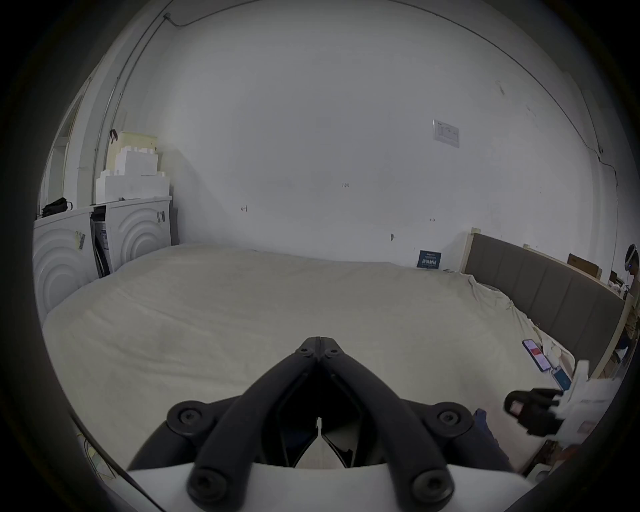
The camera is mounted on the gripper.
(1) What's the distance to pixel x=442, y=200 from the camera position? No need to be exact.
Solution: about 105 centimeters
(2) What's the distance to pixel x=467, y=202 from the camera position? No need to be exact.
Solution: about 103 centimeters
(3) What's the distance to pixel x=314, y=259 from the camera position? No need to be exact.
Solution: about 110 centimeters
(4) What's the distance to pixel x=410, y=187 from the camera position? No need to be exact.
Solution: about 105 centimeters
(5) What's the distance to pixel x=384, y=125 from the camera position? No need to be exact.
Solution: about 95 centimeters
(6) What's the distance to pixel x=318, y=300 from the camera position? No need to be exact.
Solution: about 64 centimeters
